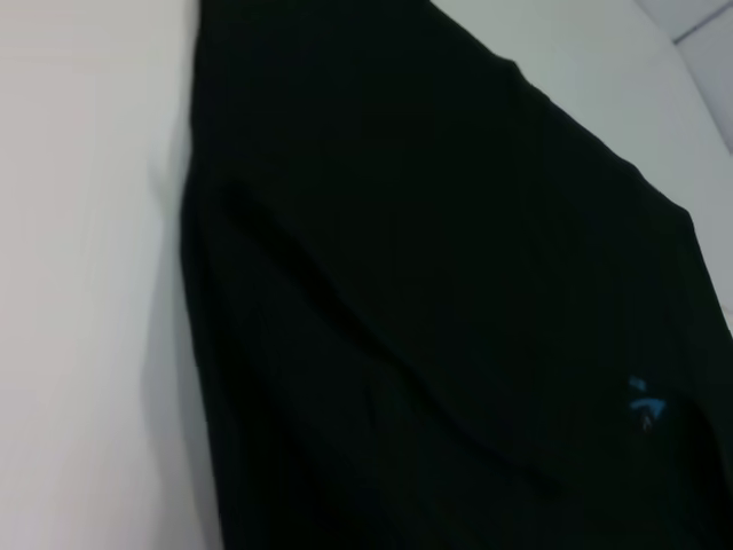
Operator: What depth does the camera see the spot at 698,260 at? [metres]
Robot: 0.592 m
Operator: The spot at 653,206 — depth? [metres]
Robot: 0.578 m
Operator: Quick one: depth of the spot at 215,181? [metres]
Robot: 0.240 m
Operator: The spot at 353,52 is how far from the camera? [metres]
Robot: 0.356 m
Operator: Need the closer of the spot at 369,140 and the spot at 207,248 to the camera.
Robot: the spot at 207,248
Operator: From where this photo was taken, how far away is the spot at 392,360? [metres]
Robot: 0.257 m
